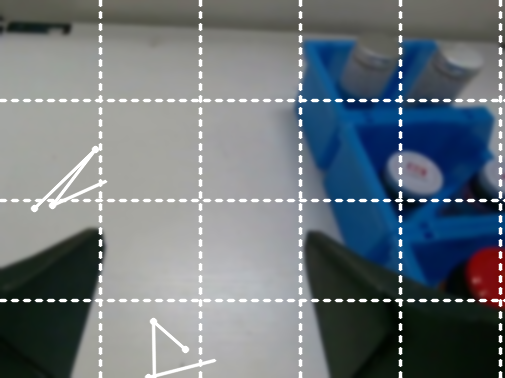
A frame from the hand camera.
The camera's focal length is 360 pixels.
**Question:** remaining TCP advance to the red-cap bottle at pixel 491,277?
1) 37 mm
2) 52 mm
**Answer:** 2

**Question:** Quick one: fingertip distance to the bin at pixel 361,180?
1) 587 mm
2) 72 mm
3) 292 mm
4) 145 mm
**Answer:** 3

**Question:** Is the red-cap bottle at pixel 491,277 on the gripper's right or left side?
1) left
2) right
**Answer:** 2

